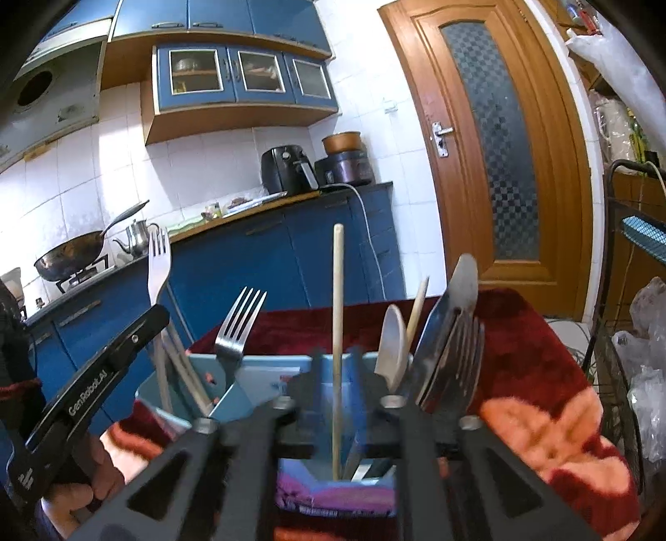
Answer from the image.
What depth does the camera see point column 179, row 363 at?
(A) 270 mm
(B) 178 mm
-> (B)
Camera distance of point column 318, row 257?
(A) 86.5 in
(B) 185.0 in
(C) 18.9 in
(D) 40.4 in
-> (D)
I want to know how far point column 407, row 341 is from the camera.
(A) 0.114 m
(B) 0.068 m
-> (A)
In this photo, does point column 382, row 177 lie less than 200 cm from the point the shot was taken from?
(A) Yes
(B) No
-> (A)
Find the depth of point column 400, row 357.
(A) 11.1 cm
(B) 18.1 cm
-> (A)
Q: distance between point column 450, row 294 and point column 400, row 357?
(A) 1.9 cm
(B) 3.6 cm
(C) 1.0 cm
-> (B)
